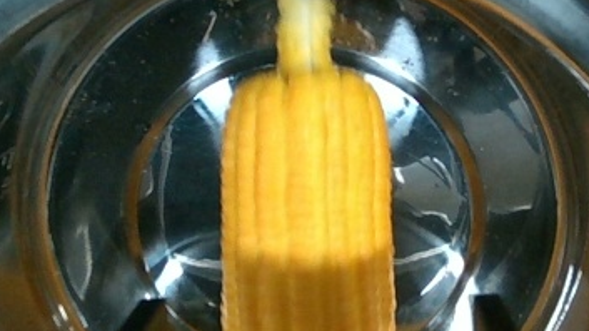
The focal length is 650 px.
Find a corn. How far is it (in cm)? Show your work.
Position in the image: (307, 303)
Endpoints: (222, 230), (391, 230)
Apparent span = 391 - 222 = 169 px
Physical span ~ 4.3 cm
Depth = focal length * physical span / apparent span = 650 * 4.3 / 169 = 16.5 cm
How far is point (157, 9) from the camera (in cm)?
17.7
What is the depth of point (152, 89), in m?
0.198
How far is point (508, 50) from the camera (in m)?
0.173
